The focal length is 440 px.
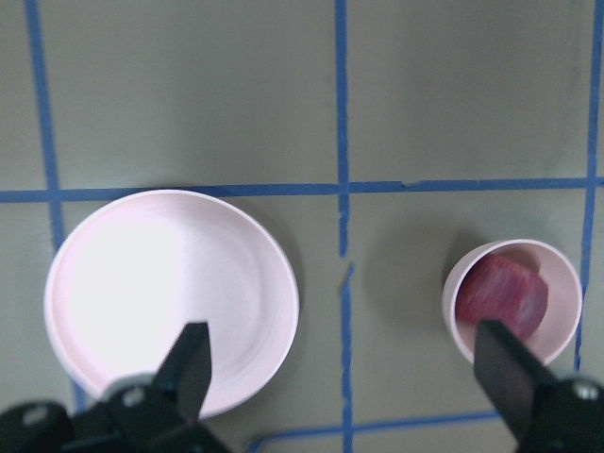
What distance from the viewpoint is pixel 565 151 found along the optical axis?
415mm

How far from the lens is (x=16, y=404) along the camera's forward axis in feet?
1.24

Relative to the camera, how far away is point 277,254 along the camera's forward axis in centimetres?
36.0

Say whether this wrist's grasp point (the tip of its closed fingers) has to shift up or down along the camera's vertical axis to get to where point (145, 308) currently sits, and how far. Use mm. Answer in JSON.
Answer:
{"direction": "down", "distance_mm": 32}

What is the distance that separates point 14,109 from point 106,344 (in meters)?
0.20

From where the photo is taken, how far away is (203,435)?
0.08 metres

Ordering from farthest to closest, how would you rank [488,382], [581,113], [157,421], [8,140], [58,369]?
[581,113] → [58,369] → [8,140] → [488,382] → [157,421]

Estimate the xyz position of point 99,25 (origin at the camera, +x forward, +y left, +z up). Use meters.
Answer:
(0.346, 0.165, 0.157)

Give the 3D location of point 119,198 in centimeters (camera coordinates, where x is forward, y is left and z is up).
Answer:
(36.5, 15.7, 2.2)

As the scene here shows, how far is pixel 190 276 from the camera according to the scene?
37.7 centimetres

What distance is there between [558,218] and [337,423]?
28.9cm

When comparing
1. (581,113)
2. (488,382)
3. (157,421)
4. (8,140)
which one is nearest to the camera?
(157,421)

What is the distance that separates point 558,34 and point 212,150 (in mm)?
327

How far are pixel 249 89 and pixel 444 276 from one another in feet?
0.80

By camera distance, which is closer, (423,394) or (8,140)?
(8,140)

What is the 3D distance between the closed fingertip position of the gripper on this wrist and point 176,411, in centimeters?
7.5

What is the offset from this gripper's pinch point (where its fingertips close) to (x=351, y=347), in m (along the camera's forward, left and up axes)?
(0.252, -0.027, -0.076)

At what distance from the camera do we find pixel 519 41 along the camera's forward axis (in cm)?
39.4

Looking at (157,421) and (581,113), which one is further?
(581,113)

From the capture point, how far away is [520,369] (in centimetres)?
11.3

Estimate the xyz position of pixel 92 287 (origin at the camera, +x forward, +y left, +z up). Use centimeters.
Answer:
(36.3, 17.9, -5.2)

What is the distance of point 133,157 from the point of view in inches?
14.26

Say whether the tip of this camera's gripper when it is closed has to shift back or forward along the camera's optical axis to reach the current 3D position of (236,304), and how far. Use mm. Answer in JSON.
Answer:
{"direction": "forward", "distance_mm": 226}

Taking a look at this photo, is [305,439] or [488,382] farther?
[305,439]

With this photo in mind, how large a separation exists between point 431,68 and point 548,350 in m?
0.28

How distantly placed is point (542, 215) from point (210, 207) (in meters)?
0.31

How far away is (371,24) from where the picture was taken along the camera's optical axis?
1.228 ft
